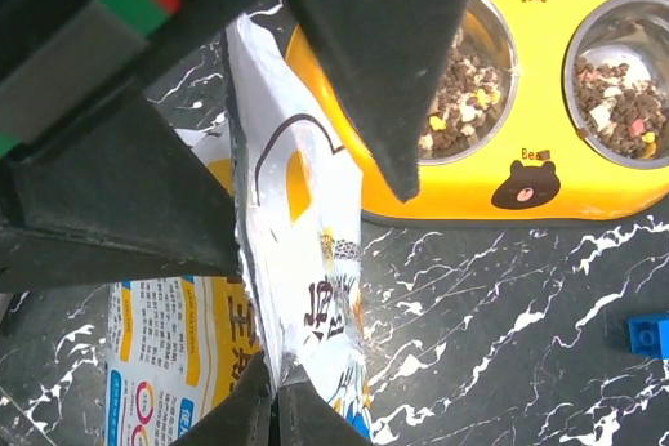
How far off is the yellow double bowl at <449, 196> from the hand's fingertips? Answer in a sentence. The distance from the fingertips to the yellow double bowl at <449, 196> is 28.6 cm.
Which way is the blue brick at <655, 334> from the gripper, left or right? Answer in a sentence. Compared with the jaws, the blue brick at <655, 334> is off to the right.
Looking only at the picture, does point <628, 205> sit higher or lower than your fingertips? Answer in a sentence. Point <628, 205> is higher in the picture.
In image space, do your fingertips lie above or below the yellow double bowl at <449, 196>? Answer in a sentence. The fingertips appear below the yellow double bowl at <449, 196> in the picture.
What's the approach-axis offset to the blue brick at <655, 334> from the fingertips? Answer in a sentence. The forward offset of the blue brick at <655, 334> from the gripper's fingertips along the approach axis is 16.5 cm.
